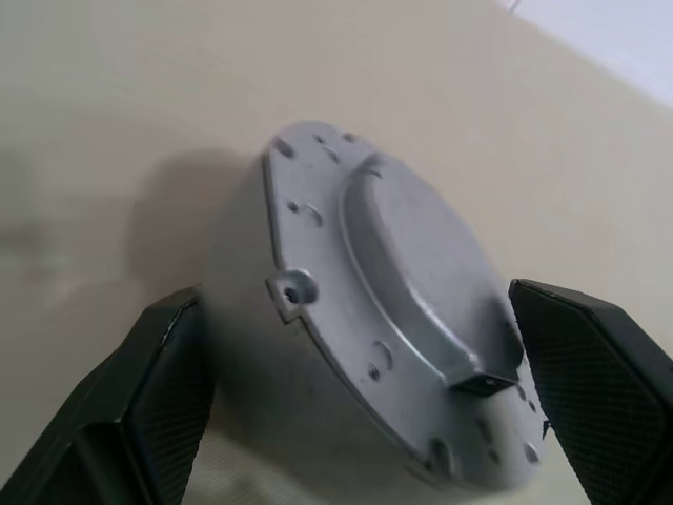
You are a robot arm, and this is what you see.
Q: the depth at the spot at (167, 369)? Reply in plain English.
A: Maybe 7 cm.
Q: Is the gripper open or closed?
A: Open, with fingers apart.
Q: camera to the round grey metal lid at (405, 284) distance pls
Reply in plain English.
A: Its depth is about 8 cm.
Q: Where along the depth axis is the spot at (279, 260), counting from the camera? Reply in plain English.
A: 7 cm, roughly.
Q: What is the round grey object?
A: It is a metal-looking cylindrical part or housing with small holes around its rim and a raised section on top.
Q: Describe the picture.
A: A grey, round mechanical part with a raised top and small holes sits on a plain beige surface between two black gripper fingers.
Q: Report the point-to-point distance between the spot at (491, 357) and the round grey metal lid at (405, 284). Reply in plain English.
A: About 2 cm.
